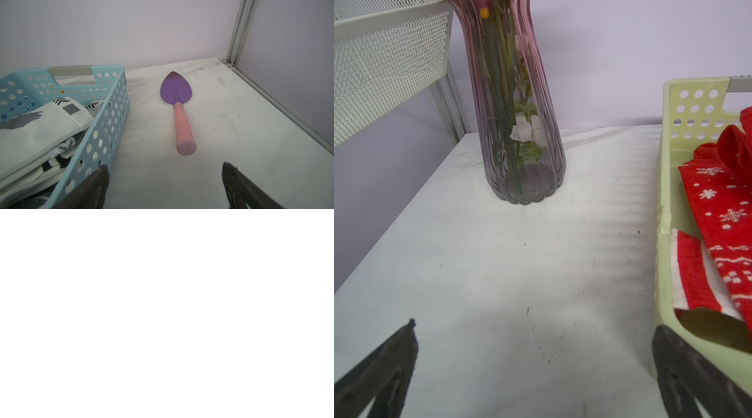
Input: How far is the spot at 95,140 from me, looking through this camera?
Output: 11.9 cm.
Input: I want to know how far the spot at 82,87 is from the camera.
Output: 23.0 cm.
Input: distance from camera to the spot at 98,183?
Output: 8.2 cm.
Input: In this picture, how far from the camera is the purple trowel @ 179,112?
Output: 20.4 cm.
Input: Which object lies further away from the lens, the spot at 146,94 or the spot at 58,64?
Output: The spot at 58,64.
